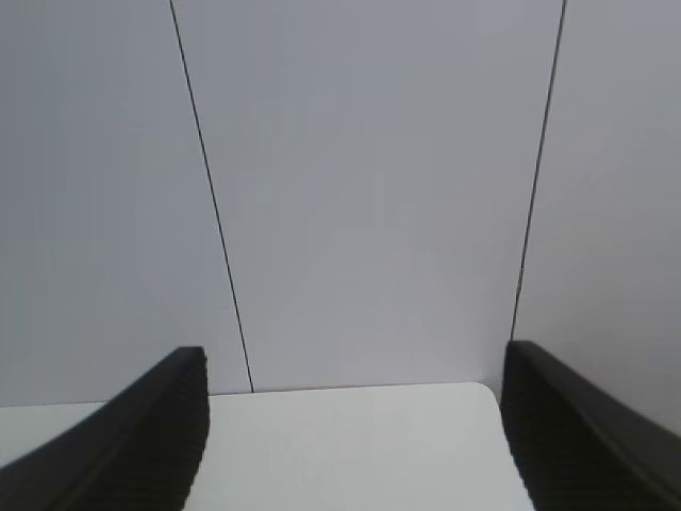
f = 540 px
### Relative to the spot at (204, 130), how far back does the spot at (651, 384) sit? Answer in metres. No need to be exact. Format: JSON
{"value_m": 0.14}

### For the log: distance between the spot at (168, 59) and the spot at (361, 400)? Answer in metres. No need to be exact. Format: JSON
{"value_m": 0.43}

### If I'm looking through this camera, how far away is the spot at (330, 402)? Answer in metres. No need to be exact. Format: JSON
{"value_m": 0.66}

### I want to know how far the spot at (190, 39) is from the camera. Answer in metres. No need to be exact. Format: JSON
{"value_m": 0.48}

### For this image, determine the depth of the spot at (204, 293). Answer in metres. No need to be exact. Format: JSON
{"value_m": 0.61}

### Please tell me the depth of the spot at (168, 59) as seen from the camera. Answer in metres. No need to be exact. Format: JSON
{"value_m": 0.49}

